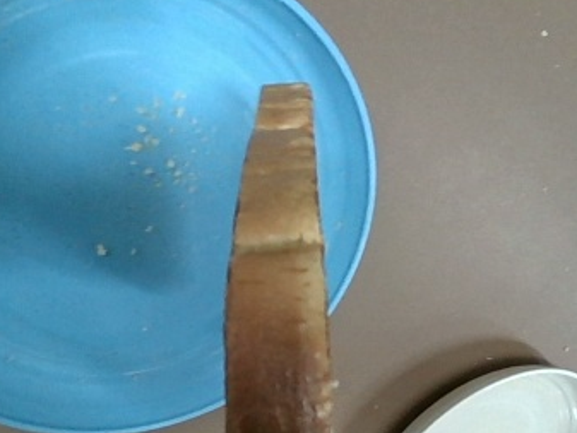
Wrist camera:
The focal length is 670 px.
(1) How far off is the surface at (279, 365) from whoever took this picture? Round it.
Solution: The surface at (279, 365) sits about 11 cm away.
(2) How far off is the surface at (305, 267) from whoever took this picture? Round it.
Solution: The surface at (305, 267) sits about 12 cm away.
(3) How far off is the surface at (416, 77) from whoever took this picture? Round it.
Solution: The surface at (416, 77) sits about 30 cm away.
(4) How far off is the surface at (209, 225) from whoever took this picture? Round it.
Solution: The surface at (209, 225) sits about 28 cm away.
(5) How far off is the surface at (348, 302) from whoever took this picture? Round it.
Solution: The surface at (348, 302) sits about 34 cm away.
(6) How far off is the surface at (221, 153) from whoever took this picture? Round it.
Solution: The surface at (221, 153) sits about 27 cm away.
